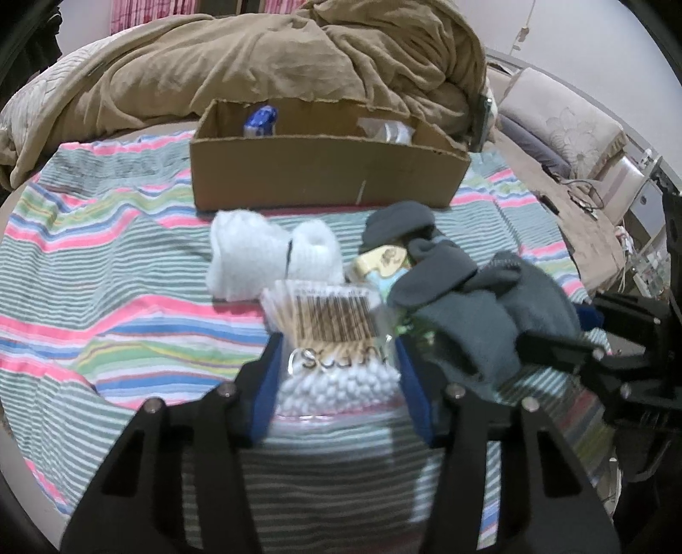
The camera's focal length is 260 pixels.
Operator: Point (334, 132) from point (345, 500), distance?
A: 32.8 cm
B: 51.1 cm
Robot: A: 32.8 cm
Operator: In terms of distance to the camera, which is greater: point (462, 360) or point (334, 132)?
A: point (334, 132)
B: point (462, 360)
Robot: A: point (334, 132)
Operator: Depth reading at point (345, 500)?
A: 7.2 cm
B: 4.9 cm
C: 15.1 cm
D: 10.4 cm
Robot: A: 7.2 cm
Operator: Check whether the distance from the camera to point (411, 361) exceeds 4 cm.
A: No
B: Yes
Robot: B: Yes
